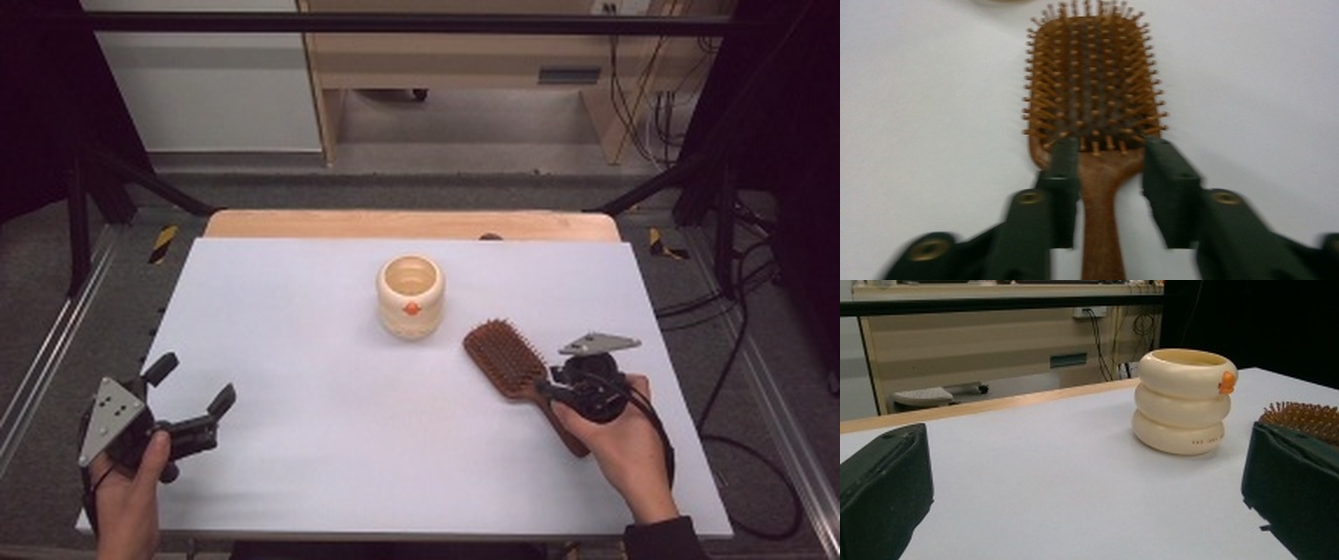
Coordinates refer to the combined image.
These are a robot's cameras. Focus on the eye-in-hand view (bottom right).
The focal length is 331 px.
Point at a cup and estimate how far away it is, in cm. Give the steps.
Location: (1184, 399)
Endpoints: (1134, 394), (1230, 408)
Size in the image = √((1230 - 1134)² + (408 - 394)²) = 97 px
Actual size ≈ 10.0 cm
Depth = focal length · actual size / size in the image = 331 · 10.0 / 97 = 34.1 cm
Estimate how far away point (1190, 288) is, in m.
1.45
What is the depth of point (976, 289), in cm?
137.7
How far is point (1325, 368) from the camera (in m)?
1.23
